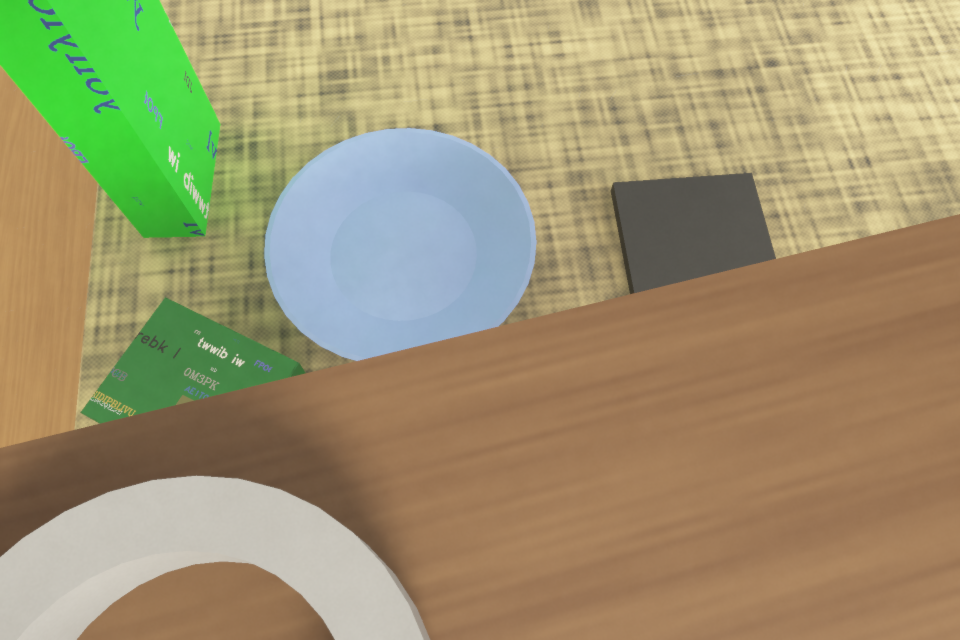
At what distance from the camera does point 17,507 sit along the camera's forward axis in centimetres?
17.8

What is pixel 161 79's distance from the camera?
0.384 meters

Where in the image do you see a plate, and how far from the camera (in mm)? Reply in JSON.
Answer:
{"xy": [399, 243], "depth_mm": 440}

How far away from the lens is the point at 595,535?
17.7 centimetres

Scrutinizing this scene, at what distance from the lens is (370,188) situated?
452 mm

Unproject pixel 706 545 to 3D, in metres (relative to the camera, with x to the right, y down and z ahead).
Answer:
(0.055, 0.055, 0.176)

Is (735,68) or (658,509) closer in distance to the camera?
(658,509)

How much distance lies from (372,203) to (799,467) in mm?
324

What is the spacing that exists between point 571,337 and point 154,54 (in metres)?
0.298

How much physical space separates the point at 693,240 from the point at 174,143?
0.991ft

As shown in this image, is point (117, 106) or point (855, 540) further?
point (117, 106)

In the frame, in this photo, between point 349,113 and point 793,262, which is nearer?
point 793,262

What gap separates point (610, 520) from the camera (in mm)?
178

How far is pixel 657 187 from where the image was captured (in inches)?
17.78

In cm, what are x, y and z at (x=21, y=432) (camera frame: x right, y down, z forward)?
(-71.2, 17.5, 113.0)

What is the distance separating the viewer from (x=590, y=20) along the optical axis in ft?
1.699

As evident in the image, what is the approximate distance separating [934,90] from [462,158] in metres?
0.329

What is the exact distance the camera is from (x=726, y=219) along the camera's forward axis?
443 millimetres
